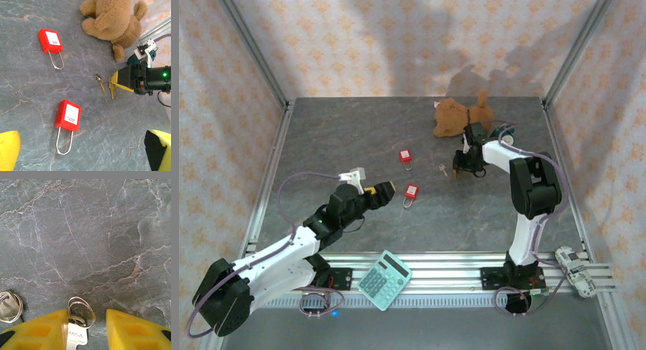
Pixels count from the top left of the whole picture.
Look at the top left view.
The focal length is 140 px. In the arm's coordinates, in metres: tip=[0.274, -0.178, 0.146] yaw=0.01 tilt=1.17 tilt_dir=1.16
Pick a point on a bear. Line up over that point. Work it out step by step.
Bear: at (114, 17)
Spot straight below the gripper: (11, 153)
Gap right in the image ≈ 0.147 m
Gap up in the image ≈ 0.326 m
Image right, in the arm's axes = (cos(yaw), sin(yaw)) = (cos(0.01), sin(0.01)) = (1.000, 0.010)
Image up, in the arm's axes = (-sin(yaw), cos(yaw)) = (-0.010, 1.000)
Move = gap right × image right + gap up × image up = 0.147 × (1.000, 0.010) + 0.326 × (-0.010, 1.000) = (0.144, 0.327) m
New position = tip + move = (0.274, -0.178) + (0.144, 0.327) = (0.418, 0.149) m
Distance to move = √(0.144² + 0.327²) = 0.357 m
Lined up before moving (within 0.02 m)? 0.357 ≥ 0.02, so no
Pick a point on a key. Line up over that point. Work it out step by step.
Key: at (111, 89)
Spot straight below the gripper: (11, 153)
Gap right in the image ≈ 0.227 m
Gap up in the image ≈ 0.177 m
Image right, in the arm's axes = (cos(yaw), sin(yaw)) = (cos(0.01), sin(0.01)) = (1.000, 0.010)
Image up, in the arm's axes = (-sin(yaw), cos(yaw)) = (-0.010, 1.000)
Move = gap right × image right + gap up × image up = 0.227 × (1.000, 0.010) + 0.177 × (-0.010, 1.000) = (0.225, 0.179) m
New position = tip + move = (0.274, -0.178) + (0.225, 0.179) = (0.499, 0.001) m
Distance to move = √(0.225² + 0.179²) = 0.288 m
Lined up before moving (within 0.02 m)? 0.288 ≥ 0.02, so no
